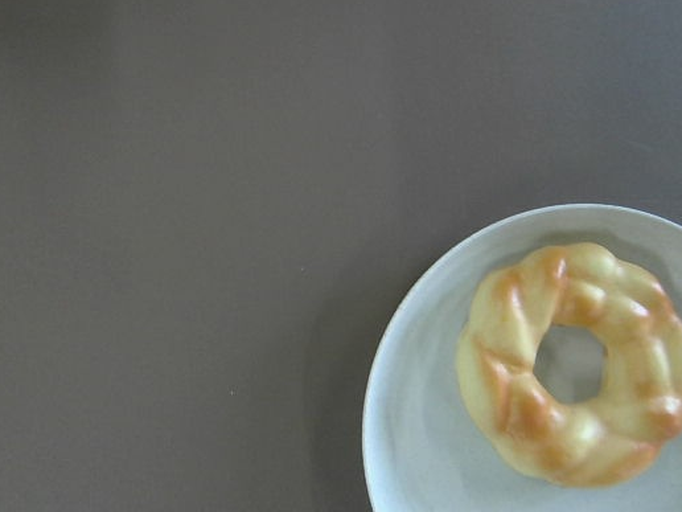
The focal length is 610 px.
If you measured straight from the donut @ <596, 442> to the plate @ <428, 459> with a ruler, what would you get in millimetres? Answer in a sentence.
It comes to 72 millimeters.
What's the actual width across the donut @ <596, 442> in millimetres? Tell me briefly.
Best guess: 101 millimeters.
From this vantage point, how far off is the plate @ <428, 459> in millimetres? Tell me briefly.
Roughly 279 millimeters.
